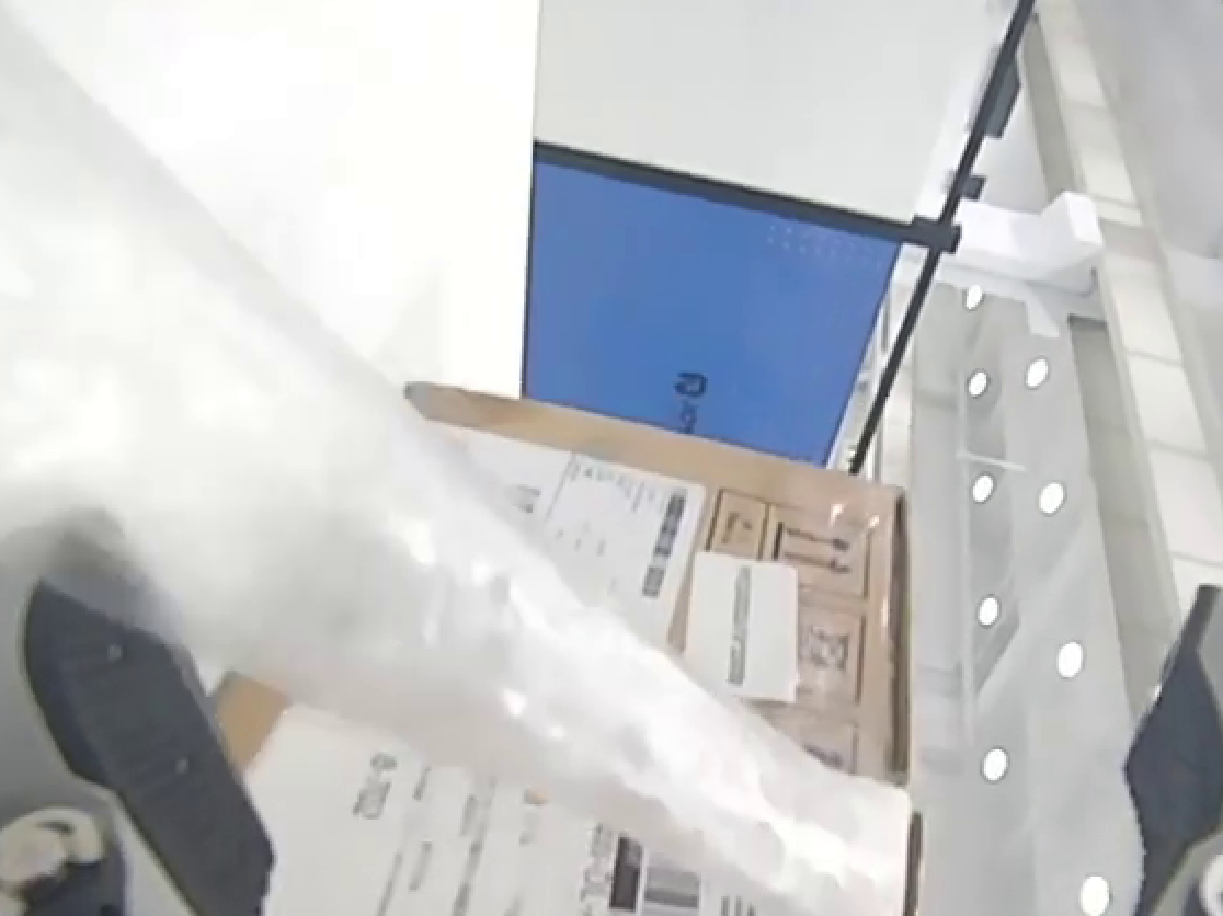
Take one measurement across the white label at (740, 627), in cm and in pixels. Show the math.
Physical size: about 3.0 cm
Endpoints: (687, 626), (796, 629)
Size in pixels = sqrt((796 - 687)^2 + (629 - 626)^2) = 109 px
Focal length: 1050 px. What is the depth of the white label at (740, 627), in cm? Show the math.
Depth = focal length * physical size / size in pixels = 1050 * 3.0 / 109 = 28.9 cm
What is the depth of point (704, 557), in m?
0.305
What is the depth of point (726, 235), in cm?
257.3
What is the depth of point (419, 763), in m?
0.241
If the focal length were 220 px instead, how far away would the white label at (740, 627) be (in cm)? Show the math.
Depth = focal length * physical size / size in pixels = 220 * 3.0 / 109 = 6.1 cm
